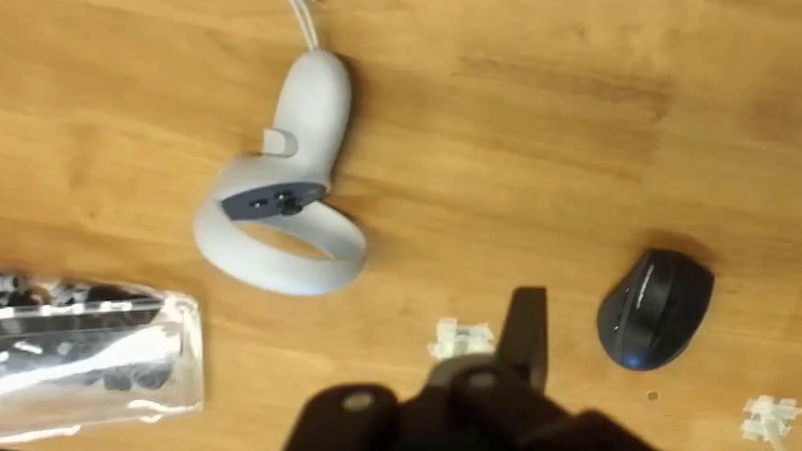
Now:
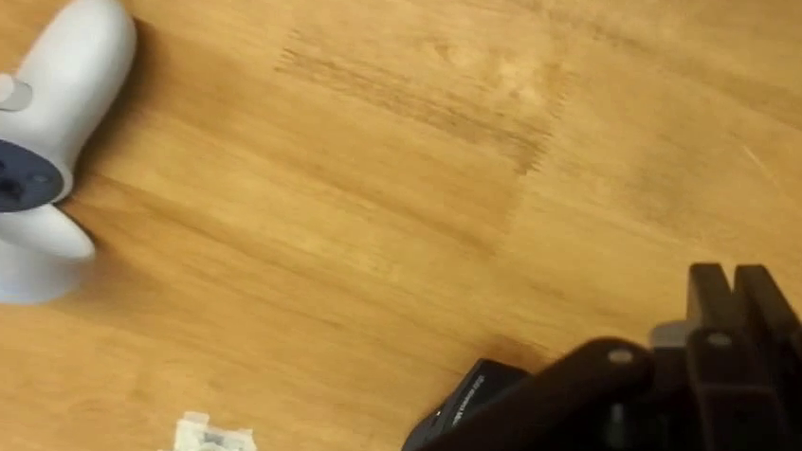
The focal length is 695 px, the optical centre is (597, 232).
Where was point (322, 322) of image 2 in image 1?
[523, 249]
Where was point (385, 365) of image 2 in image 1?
[573, 271]
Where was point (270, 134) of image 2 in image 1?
[458, 123]
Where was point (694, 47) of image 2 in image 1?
out of view
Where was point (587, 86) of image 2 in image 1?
[704, 42]
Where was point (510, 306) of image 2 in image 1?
[660, 219]
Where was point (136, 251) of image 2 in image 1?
[381, 221]
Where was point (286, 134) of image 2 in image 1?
[470, 121]
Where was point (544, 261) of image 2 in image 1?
[683, 182]
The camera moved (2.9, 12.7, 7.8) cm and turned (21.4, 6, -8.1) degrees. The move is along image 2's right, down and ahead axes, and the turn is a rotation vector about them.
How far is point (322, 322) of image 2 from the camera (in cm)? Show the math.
Same point in image 1: (523, 249)
Lens distortion: small
Corrected for the turn = (523, 249) rotated by (-21.4, -6, 8.1) degrees = (417, 509)
Parallax in y = 509 - 322 = 187 px
Pixels from centre = 509 - 232 = 277 px
Depth = (focal length * move down - pixels from centre * move ahead) / parallax = (695 * 12.7 - 277 * 7.8) / 187 = (8826.5 - 2160.6) / 187 = 6665.9 / 187 = 35.6 cm
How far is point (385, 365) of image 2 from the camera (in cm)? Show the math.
Same point in image 1: (573, 271)
Lens distortion: small
Corrected for the turn = (573, 271) rotated by (-21.4, -6, 8.1) degrees = (467, 542)
Parallax in y = 542 - 365 = 177 px
Pixels from centre = 542 - 232 = 310 px
Depth = (focal length * move down - pixels from centre * move ahead) / parallax = (695 * 12.7 - 310 * 7.8) / 177 = (8826.5 - 2418) / 177 = 6408.5 / 177 = 36.2 cm
